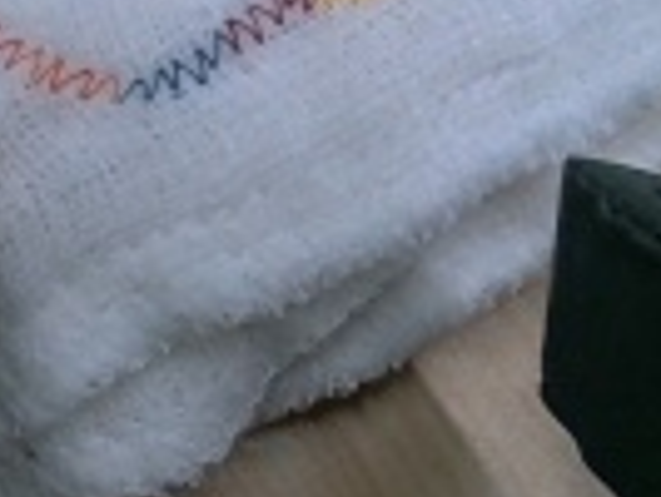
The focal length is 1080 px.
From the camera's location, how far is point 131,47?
10.5cm

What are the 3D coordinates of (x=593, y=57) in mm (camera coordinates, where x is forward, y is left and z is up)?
(121, -28, 21)

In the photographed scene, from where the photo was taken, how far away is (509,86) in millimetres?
118

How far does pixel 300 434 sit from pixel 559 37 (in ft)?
0.167

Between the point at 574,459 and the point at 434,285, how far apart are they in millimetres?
25

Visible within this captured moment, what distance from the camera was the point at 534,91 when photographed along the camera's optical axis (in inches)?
4.67

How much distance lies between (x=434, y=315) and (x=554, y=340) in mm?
20

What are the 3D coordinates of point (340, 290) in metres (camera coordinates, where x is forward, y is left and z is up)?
(0.111, -0.001, -0.004)

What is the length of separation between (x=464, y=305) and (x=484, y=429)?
1.4 centimetres

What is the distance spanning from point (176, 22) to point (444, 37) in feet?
0.095

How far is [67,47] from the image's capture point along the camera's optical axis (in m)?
0.104

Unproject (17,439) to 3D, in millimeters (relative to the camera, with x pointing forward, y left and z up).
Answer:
(101, 30, -18)

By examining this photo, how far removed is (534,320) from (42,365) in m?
0.058

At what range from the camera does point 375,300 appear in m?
0.116

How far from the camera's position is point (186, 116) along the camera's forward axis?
105 mm

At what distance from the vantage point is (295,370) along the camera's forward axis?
11.3cm

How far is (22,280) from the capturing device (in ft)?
0.329

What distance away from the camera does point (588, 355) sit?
0.305 feet
